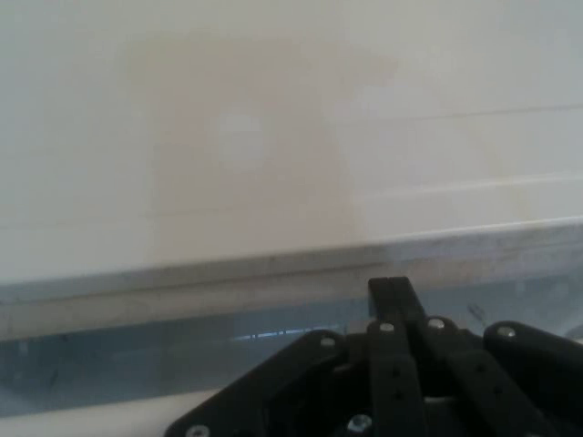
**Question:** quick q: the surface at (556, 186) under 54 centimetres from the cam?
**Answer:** Yes.

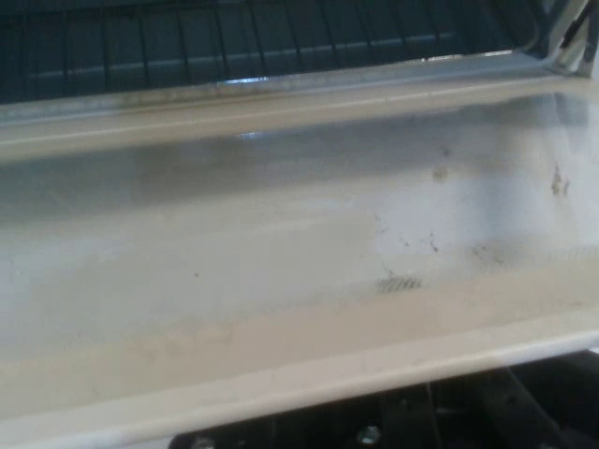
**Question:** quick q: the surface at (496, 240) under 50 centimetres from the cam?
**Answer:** Yes.

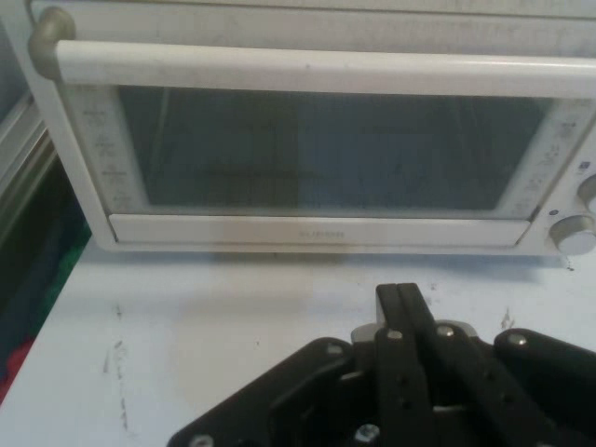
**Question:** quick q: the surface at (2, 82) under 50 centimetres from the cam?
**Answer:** No.

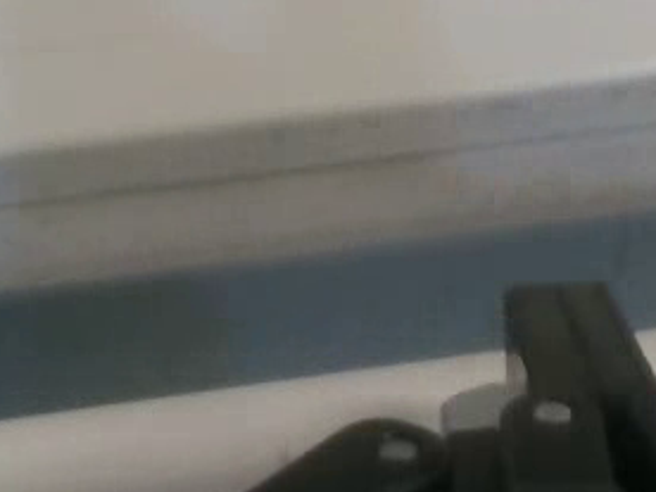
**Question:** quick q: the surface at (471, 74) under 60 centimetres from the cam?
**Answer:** Yes.

